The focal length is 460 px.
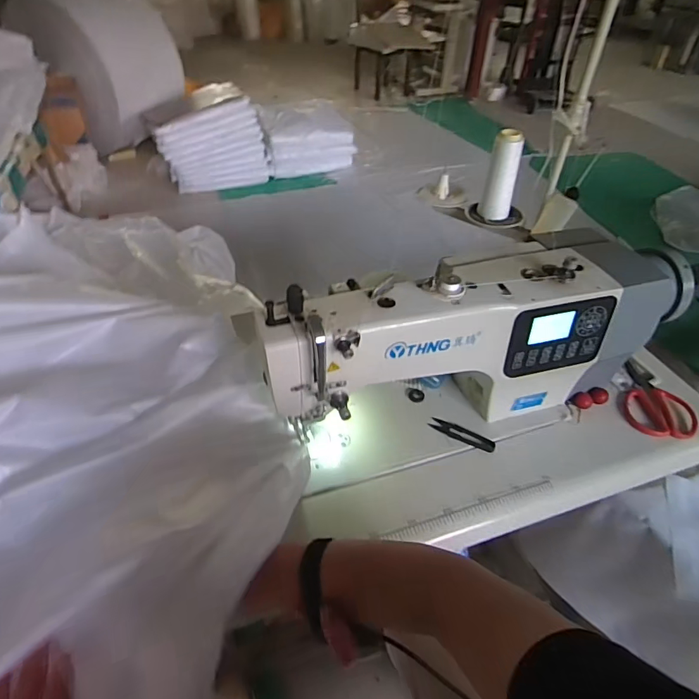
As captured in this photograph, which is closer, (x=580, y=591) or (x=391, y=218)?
(x=580, y=591)

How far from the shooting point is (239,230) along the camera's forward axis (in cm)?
256.5

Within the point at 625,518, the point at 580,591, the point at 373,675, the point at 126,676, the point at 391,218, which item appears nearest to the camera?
the point at 126,676

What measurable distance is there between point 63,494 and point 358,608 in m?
0.35

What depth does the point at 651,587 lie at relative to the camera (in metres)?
0.82

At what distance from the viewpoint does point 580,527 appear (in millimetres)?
945

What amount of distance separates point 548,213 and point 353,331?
631 mm

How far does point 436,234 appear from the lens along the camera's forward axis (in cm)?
236.5

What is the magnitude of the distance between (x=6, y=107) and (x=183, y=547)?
8.486ft

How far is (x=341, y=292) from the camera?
0.57m

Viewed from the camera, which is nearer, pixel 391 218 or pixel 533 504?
pixel 533 504

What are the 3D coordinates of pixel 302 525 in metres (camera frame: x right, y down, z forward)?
(-0.059, 0.225, 0.584)

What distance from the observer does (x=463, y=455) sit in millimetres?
660

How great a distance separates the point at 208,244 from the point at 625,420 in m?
1.68

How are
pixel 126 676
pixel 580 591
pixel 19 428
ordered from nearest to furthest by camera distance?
pixel 126 676 < pixel 19 428 < pixel 580 591

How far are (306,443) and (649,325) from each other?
1.787ft

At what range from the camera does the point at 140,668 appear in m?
0.38

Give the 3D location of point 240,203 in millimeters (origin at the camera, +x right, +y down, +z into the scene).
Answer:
(-626, -841, 2639)

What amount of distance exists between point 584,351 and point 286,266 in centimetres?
205.3

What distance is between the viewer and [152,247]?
1.44 metres

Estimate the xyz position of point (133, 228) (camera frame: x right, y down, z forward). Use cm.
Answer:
(-70.0, -39.2, 148.8)

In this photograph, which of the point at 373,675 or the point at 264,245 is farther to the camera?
the point at 264,245

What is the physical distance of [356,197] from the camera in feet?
9.17
